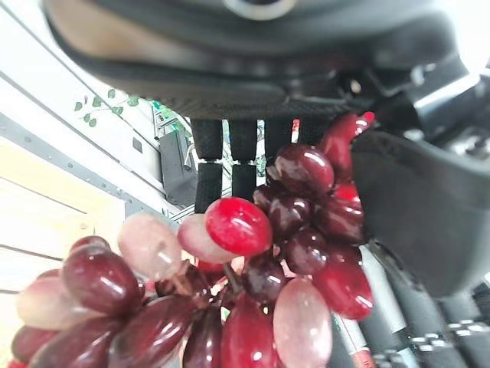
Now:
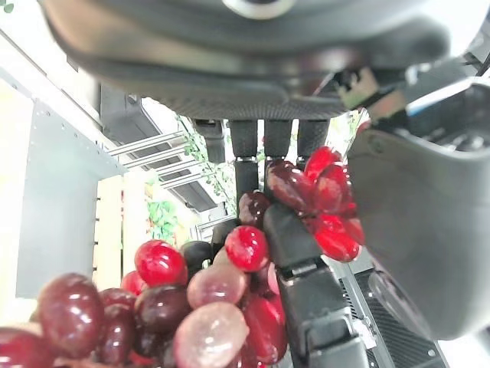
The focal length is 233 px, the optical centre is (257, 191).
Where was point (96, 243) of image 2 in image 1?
hidden
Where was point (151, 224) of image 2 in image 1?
hidden
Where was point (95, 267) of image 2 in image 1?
hidden
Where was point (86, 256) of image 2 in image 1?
hidden
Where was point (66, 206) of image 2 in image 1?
hidden
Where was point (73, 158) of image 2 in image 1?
hidden
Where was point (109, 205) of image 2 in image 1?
hidden
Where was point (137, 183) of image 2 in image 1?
hidden
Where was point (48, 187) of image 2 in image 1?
hidden
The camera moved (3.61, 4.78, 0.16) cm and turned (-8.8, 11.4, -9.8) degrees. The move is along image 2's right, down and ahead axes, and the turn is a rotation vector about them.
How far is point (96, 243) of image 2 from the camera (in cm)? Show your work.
Same point in image 1: hidden, so can't triangulate
Depth ≈ 59.3 cm
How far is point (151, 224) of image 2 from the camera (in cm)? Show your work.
Same point in image 1: hidden, so can't triangulate
Depth ≈ 73.2 cm
